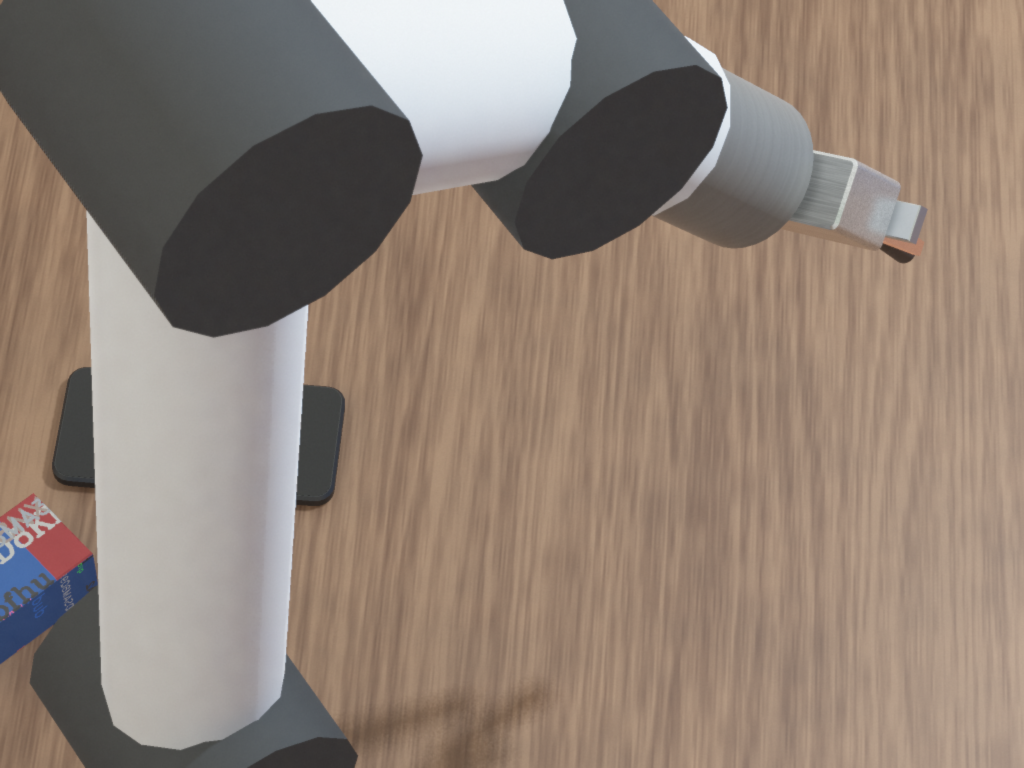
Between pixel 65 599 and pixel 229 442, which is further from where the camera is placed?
pixel 65 599

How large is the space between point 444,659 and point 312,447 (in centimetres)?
13.6

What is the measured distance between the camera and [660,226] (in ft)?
5.417

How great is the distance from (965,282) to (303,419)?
36.4 centimetres

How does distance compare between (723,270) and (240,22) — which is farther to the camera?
(723,270)

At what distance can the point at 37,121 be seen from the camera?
945 millimetres

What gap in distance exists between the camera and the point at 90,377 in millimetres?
1577

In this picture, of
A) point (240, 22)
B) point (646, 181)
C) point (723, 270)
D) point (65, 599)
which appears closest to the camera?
point (240, 22)

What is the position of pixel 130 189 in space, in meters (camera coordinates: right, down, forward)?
(-0.114, -0.058, 0.910)

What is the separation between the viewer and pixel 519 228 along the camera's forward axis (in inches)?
44.02

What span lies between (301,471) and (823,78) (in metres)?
0.389

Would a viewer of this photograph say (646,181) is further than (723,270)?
No

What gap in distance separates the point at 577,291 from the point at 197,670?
1.677ft

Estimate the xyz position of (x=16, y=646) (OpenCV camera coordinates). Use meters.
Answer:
(-0.242, 0.128, 1.493)

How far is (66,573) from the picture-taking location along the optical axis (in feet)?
4.856

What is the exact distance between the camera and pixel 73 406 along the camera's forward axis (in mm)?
1567

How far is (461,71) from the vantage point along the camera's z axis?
3.365 ft

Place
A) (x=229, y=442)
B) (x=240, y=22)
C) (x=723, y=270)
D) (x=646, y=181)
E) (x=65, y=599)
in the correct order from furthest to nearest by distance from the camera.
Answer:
1. (x=723, y=270)
2. (x=65, y=599)
3. (x=646, y=181)
4. (x=229, y=442)
5. (x=240, y=22)

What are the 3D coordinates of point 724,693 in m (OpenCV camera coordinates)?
(0.104, 0.152, 1.497)

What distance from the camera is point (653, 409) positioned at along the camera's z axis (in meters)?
1.586

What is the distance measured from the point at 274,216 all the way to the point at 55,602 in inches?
23.91

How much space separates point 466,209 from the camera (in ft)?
5.425

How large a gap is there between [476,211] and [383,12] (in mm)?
652
